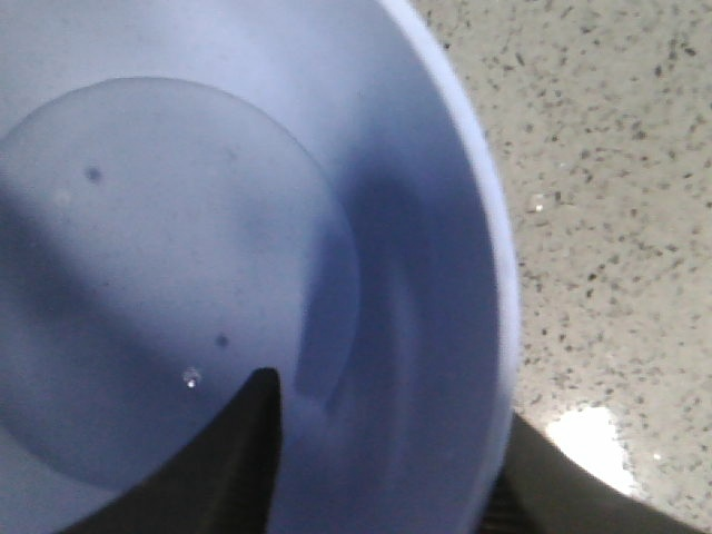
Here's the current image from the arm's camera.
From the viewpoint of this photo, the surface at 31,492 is 13.8 centimetres away.
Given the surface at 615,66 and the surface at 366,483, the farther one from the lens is the surface at 615,66.
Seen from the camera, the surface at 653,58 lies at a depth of 15.6 centimetres.
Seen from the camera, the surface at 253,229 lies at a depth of 14.4 centimetres.
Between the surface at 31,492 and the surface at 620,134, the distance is 18.3 centimetres.
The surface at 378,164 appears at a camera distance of 10.8 centimetres.
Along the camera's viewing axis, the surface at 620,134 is 15.6 centimetres out.
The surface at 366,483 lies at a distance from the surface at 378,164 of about 6.5 centimetres.
